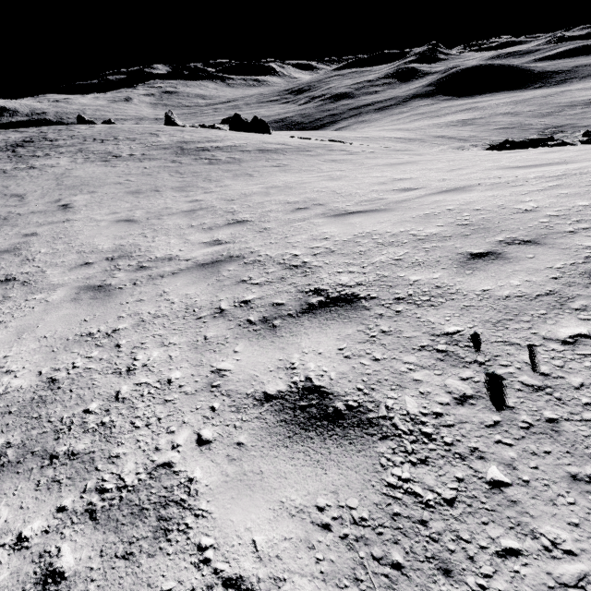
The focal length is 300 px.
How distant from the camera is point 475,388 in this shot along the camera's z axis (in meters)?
1.46

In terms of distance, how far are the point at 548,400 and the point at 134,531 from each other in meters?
1.88

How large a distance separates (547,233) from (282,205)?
498 cm

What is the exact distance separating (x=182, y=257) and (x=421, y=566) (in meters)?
4.69

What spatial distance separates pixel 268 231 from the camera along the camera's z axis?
528cm

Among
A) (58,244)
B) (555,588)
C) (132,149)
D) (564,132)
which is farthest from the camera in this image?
(564,132)

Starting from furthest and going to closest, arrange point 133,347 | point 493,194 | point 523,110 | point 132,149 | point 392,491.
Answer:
point 523,110
point 132,149
point 493,194
point 133,347
point 392,491

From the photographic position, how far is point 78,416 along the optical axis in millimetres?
1927

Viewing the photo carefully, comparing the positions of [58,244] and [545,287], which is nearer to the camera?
[545,287]

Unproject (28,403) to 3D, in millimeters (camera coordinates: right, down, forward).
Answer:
(-1933, 778, 2137)

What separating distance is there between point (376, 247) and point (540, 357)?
1.95 metres

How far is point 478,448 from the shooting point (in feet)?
4.00

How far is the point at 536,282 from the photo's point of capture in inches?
81.4

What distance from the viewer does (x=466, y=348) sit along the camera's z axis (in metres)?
1.70

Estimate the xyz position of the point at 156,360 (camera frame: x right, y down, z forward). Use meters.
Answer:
(-1.10, 0.52, 2.34)

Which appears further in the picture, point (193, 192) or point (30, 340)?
point (193, 192)

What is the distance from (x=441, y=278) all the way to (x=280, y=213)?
4.30 meters

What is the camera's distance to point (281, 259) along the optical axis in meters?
3.65

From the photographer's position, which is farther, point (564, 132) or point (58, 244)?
point (564, 132)

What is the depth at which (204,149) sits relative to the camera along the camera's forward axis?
20234mm

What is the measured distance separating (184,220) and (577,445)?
7204 millimetres

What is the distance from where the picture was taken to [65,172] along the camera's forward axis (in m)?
17.0

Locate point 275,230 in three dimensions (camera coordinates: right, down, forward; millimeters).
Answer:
(-349, -1145, 5195)
